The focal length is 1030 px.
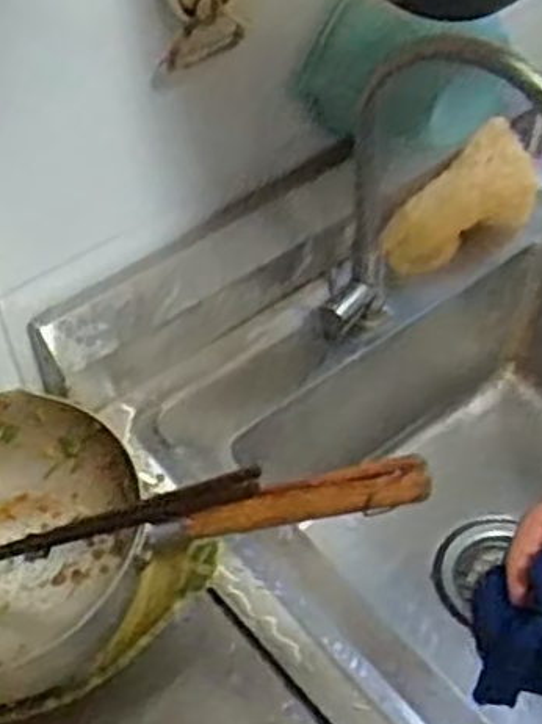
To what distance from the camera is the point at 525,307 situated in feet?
2.991

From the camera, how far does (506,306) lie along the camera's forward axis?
0.907 metres

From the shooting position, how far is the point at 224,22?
0.663 metres

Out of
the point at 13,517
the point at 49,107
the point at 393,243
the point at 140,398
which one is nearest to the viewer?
the point at 49,107

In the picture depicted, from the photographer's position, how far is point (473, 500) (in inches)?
36.79

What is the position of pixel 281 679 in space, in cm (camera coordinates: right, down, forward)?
(0.6, 19.5, 63.4)

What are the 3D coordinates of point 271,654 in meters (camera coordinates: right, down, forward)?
(0.000, 0.183, 0.643)

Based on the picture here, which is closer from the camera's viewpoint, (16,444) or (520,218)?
(16,444)

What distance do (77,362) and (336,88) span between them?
277mm

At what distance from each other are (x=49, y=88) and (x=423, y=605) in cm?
50.2

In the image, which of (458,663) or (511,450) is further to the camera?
(511,450)

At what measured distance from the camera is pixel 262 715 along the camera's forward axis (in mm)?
623

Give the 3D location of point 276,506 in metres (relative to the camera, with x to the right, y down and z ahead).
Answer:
(0.003, 0.082, 0.582)

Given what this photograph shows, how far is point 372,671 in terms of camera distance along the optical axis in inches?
24.92

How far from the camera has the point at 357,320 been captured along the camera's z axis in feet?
2.657

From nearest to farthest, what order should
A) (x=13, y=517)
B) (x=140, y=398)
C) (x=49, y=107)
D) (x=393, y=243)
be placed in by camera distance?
(x=49, y=107), (x=13, y=517), (x=140, y=398), (x=393, y=243)

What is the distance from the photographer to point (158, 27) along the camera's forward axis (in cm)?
63.2

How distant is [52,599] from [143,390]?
0.583 ft

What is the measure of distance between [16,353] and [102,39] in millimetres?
241

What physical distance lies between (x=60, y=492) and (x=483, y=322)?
418 millimetres

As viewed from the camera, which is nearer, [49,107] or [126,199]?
[49,107]

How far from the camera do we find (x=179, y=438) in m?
0.755

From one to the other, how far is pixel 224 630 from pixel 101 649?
0.086 m
